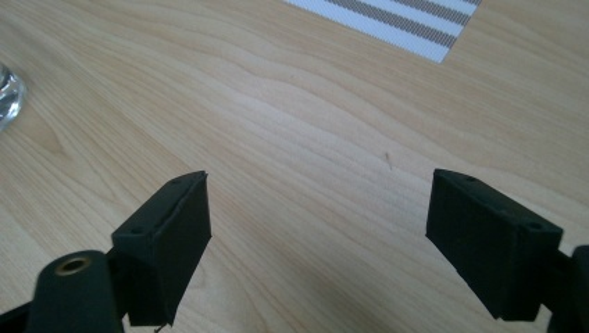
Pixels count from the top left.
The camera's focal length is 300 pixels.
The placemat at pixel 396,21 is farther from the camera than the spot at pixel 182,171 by 1.4 inches.
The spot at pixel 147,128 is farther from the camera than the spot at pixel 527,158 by 1.0 inches.
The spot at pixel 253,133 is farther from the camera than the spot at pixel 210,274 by 1.2 inches.
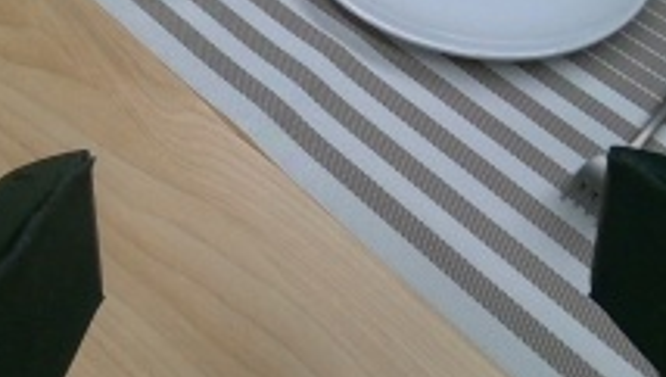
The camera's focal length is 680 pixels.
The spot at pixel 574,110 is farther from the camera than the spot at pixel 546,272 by 1.7 inches.
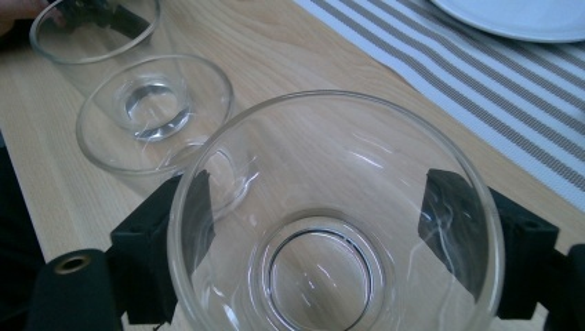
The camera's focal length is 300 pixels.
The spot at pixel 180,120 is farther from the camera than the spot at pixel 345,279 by 2.8 inches.
